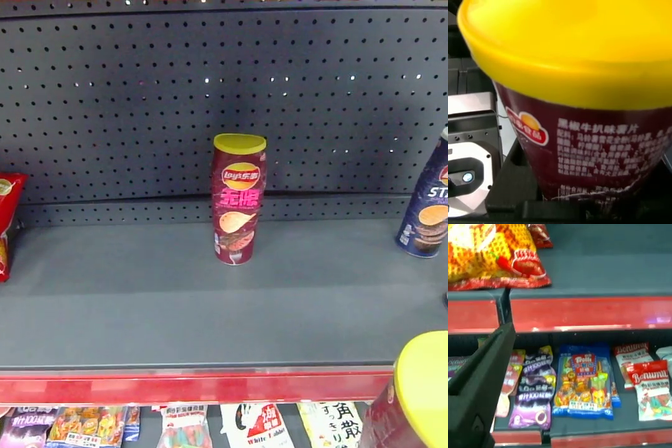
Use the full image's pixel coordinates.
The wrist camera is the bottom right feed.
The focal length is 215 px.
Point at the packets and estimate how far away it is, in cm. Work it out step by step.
Position in the image: (583, 382)
Edge pixels: (557, 379), (611, 383)
Size in pixels = √((611 − 557)² + (383 − 379)²) = 54 px
True size ≈ 13.4 cm
Distance from the camera = focal length × true size ÷ size in pixels = 215 × 13.4 ÷ 54 = 53.4 cm
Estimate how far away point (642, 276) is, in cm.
26.0
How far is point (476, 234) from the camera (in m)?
0.213
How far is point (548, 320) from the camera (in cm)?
23.5
